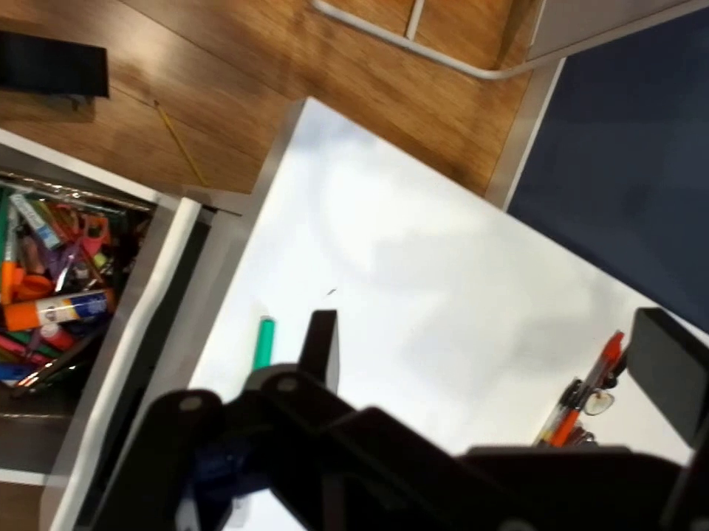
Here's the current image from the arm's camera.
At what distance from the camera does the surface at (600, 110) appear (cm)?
110.8 cm
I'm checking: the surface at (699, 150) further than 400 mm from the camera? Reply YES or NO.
YES
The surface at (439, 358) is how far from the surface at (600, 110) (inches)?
36.3 in
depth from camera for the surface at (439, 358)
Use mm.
408 mm
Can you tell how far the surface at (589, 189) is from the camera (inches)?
41.9 in
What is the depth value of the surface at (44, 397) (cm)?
59.2 cm
